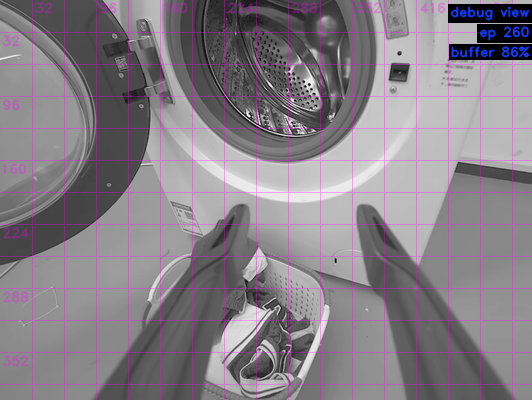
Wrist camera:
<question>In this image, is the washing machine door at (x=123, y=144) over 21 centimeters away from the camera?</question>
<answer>Yes</answer>
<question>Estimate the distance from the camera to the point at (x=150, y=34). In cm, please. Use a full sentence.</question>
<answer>Seen from the camera, the point at (x=150, y=34) lies at a depth of 47.4 centimeters.</answer>
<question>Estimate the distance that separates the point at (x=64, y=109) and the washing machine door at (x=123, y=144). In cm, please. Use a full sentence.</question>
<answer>As the crow flies, the point at (x=64, y=109) to the washing machine door at (x=123, y=144) is 9.7 centimeters.</answer>
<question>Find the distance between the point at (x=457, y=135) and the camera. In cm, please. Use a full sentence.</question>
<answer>The camera is separated from the point at (x=457, y=135) by 32.4 centimeters.</answer>
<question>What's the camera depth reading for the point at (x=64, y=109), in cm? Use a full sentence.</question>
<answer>Along the camera's viewing axis, the point at (x=64, y=109) is 43.1 centimeters out.</answer>
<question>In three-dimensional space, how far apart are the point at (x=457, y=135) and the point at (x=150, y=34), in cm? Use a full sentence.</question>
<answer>The 3D distance between the point at (x=457, y=135) and the point at (x=150, y=34) comes to 50.4 centimeters.</answer>
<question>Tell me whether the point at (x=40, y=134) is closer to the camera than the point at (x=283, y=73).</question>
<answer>Yes</answer>
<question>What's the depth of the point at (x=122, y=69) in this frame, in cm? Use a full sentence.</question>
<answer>From the lens, the point at (x=122, y=69) is about 46.3 centimeters away.</answer>
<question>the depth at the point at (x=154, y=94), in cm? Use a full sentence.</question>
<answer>From where the picture was taken, the point at (x=154, y=94) is about 51.7 centimeters away.</answer>
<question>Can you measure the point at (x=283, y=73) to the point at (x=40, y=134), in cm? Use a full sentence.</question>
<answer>Between the point at (x=283, y=73) and the point at (x=40, y=134), the distance is 58.9 centimeters.</answer>
